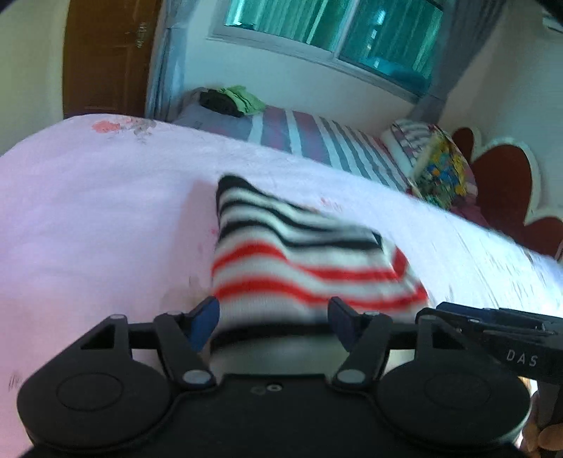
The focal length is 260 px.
Q: Need depth of the spot at pixel <443, 227> from the camera. Measure in meters.
A: roughly 0.48 metres
Q: How far is it from the spot at pixel <448, 64> over to the spot at pixel <403, 73>, in meters?
A: roughly 0.38 metres
Q: Work out how far the spot at pixel <203, 200> is from the camera's viewpoint. Measure in meters.
A: roughly 0.32 metres
Q: Which sits in front relative to the camera, the spot at pixel <119, 348> or the spot at pixel <448, 64>?
A: the spot at pixel <119, 348>
Q: What distance separates the spot at pixel <403, 73> from the camera, in meters?
A: roughly 1.52 metres
